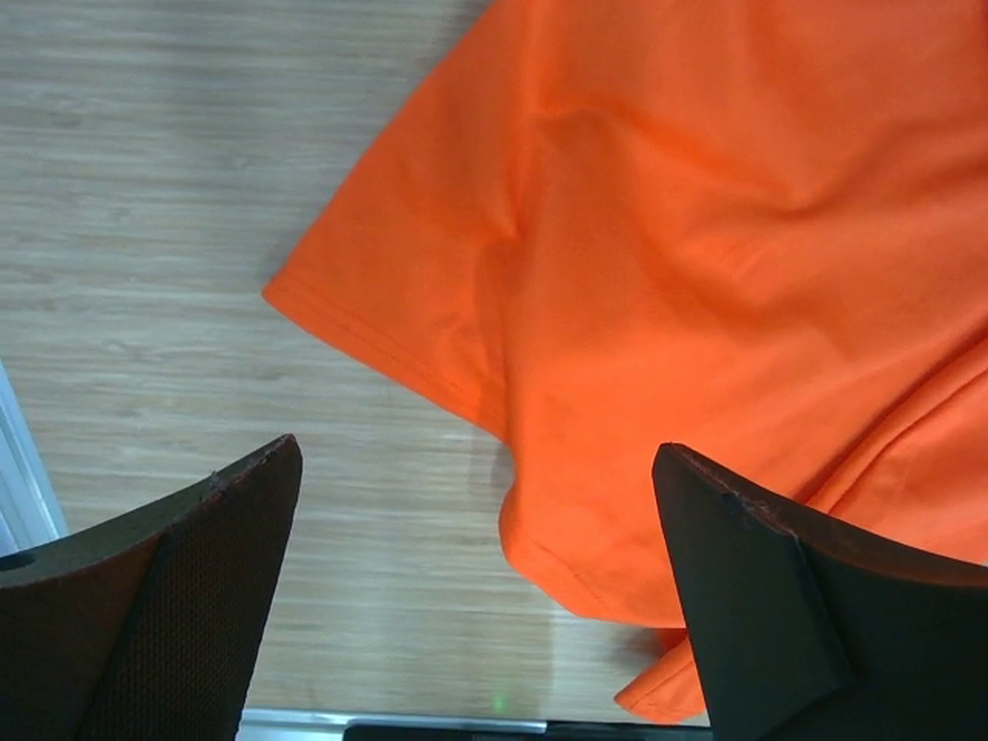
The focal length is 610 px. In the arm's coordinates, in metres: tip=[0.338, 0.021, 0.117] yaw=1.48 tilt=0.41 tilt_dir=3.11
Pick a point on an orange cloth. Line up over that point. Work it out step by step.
Orange cloth: pixel (646, 223)
Spot straight below the gripper: (490, 304)
Gap right in the image ≈ 0.055 m
Gap up in the image ≈ 0.034 m
Image right, in the arm's axes = (cos(yaw), sin(yaw)) = (cos(1.48), sin(1.48)) = (0.091, 0.996)
Image up, in the arm's axes = (-sin(yaw), cos(yaw)) = (-0.996, 0.091)
Move = gap right × image right + gap up × image up = 0.055 × (0.091, 0.996) + 0.034 × (-0.996, 0.091) = (-0.029, 0.058) m
Goal = tip + move = (0.338, 0.021) + (-0.029, 0.058) = (0.309, 0.079) m
Length of the move = √((-0.029)² + 0.058²) = 0.065 m
Lined up to begin with (within 0.02 m)? 0.065 ≥ 0.02, so no
